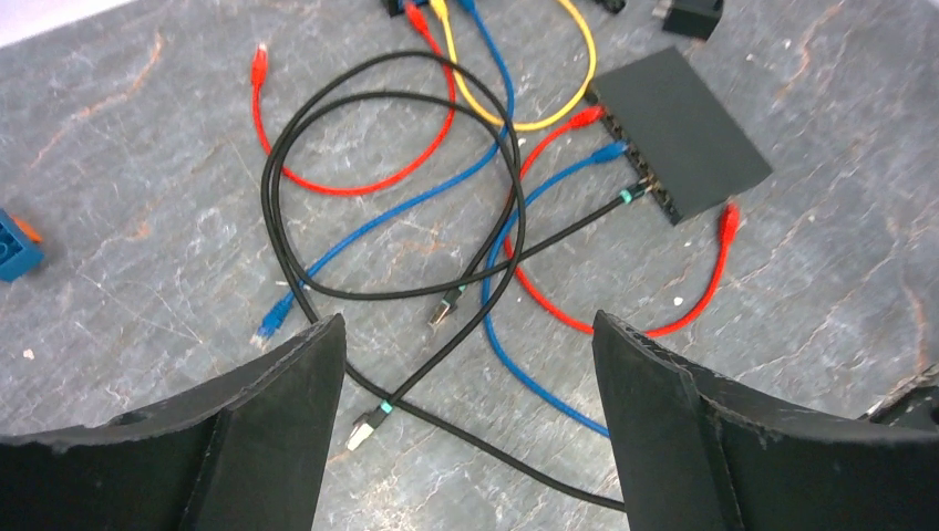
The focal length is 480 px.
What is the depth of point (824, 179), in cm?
45.2
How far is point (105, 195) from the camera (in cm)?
43.1
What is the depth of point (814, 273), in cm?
42.1
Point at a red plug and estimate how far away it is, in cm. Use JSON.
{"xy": [259, 65], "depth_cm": 46.2}
